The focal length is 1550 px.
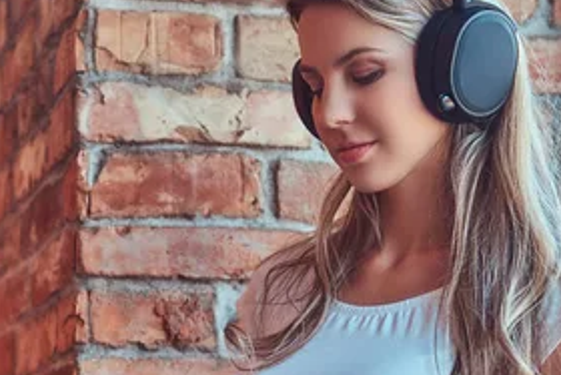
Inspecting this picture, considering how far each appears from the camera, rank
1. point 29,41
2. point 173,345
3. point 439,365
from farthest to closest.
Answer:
point 29,41, point 173,345, point 439,365

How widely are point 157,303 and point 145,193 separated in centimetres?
13

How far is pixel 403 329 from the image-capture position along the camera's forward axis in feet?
4.23

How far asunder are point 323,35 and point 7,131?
1.00m

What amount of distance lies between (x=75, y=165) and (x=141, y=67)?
0.13 m

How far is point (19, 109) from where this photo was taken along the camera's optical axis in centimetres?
212

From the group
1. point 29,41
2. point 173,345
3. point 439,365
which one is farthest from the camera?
point 29,41

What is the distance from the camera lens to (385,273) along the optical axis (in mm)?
1384

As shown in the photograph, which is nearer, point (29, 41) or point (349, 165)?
point (349, 165)

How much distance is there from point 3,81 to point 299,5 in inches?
39.1

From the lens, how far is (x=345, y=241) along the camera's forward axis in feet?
4.80

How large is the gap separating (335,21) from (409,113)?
10 centimetres

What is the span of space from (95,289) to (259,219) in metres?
0.21

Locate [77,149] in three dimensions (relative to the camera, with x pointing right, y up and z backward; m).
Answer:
(-0.23, 0.04, -1.75)

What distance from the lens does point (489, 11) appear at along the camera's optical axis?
4.33 ft

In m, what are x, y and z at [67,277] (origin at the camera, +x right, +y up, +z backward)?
(-0.24, -0.10, -1.77)

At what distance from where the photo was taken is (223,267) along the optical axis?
1.75 m

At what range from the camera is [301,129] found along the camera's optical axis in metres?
1.80

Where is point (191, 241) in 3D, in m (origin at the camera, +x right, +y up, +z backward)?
(-0.10, -0.06, -1.75)

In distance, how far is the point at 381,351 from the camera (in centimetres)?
128

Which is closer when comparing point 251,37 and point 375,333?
point 375,333

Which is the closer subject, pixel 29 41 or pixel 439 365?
pixel 439 365

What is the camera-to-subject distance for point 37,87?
199cm
